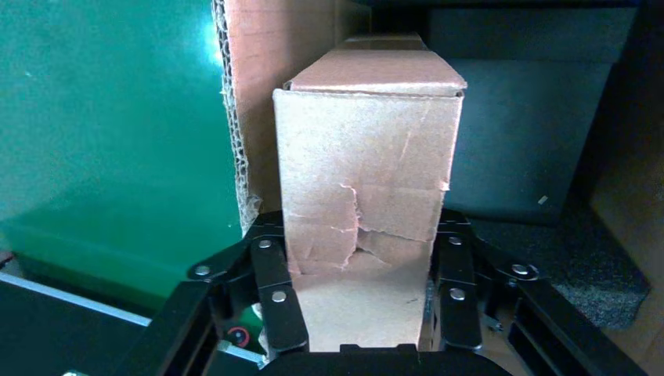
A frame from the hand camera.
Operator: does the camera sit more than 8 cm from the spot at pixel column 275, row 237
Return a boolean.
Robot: true
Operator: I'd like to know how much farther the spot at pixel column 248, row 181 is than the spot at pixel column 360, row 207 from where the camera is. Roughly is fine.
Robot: about 3 cm
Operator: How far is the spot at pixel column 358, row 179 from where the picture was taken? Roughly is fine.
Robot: about 11 cm
